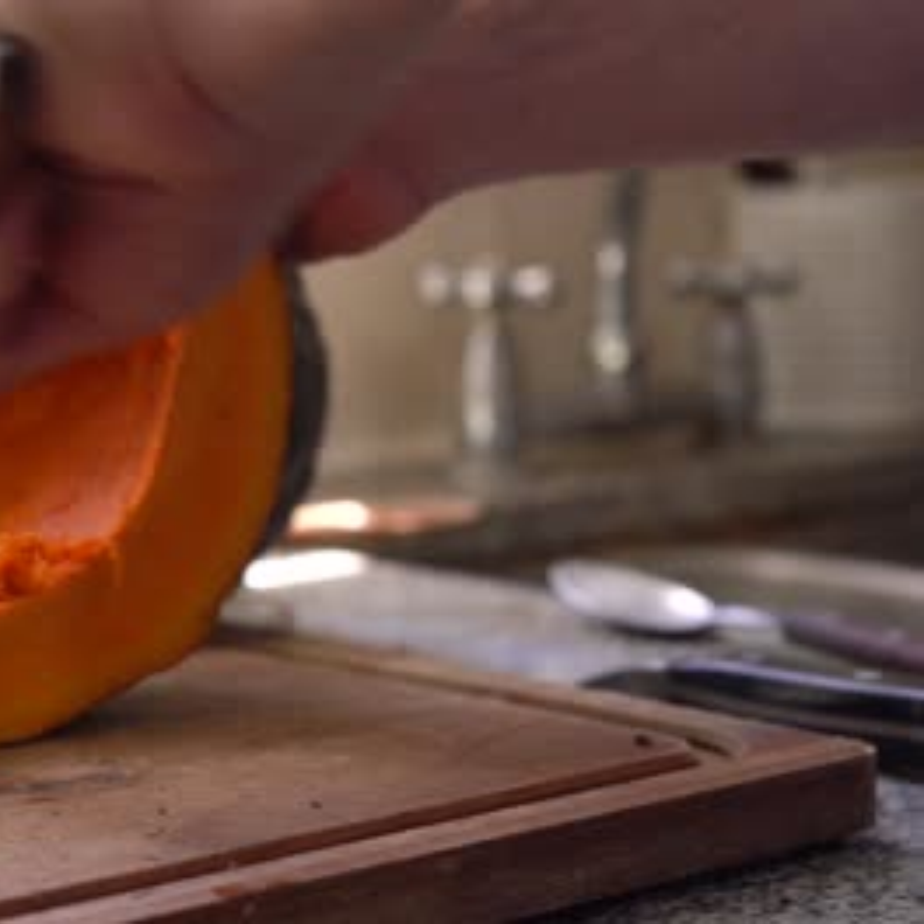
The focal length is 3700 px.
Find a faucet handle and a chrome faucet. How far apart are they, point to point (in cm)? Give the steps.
Faucet handle: at (488, 285), depth ≈ 226.7 cm
Chrome faucet: at (607, 344), depth ≈ 241.8 cm
Offset across the image ≈ 9.9 cm
Depth offset = 241.8 − 226.7 = 15.1 cm
Distance = √(offset across the image² + depth offset²) = √(9.9² + 15.1²) = 18.1 cm
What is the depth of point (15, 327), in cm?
98.8
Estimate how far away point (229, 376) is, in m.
1.232
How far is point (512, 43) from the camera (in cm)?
118.6
